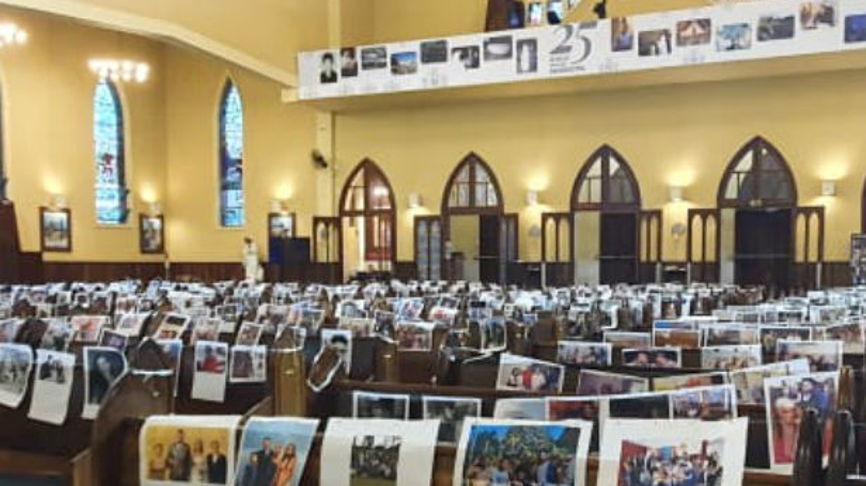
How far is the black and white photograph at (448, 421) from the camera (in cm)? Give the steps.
Endpoints: (420, 412), (480, 412)
True span ≈ 14.7 cm
Apparent span = 480 - 420 = 60 px
Focal length ≈ 920 px
Depth = focal length * true span / apparent span = 920 * 14.7 / 60 = 225.4 cm
